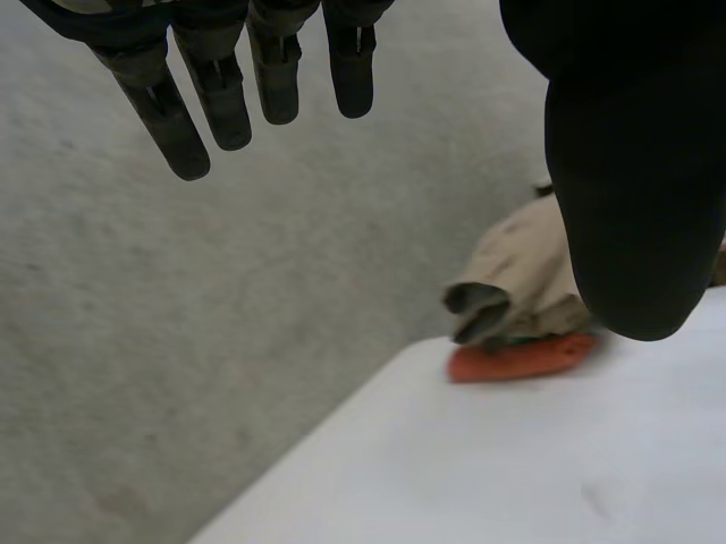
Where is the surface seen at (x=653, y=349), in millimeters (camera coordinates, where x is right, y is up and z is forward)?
(351, -89, 534)

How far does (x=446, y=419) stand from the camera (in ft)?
1.968

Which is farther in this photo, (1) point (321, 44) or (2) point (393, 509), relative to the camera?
(1) point (321, 44)

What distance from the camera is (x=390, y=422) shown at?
670mm

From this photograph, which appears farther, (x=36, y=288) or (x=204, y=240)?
(x=204, y=240)

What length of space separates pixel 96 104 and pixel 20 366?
15.45 inches

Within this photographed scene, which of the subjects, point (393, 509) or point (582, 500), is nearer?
point (582, 500)

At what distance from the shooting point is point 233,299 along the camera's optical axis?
745 mm

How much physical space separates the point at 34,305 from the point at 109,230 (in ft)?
0.458

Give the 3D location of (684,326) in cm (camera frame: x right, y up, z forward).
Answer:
(39.9, -6.4, 55.0)

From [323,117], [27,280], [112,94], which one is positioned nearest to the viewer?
[27,280]

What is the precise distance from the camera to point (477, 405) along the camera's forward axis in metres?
0.597

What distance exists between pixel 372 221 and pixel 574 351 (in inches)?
22.42

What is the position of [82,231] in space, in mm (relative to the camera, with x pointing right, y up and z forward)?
(-392, 61, 615)

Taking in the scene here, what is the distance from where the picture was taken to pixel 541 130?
6.156 ft

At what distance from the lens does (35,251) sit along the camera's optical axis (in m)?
0.572

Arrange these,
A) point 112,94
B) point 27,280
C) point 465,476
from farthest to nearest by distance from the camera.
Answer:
1. point 112,94
2. point 27,280
3. point 465,476

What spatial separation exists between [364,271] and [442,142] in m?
0.560

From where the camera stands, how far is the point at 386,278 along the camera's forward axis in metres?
1.013

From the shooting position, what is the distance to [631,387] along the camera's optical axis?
0.486 m

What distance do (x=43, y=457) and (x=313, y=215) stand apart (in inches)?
22.91

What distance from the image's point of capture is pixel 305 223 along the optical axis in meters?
0.890

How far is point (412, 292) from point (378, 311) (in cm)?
12.9
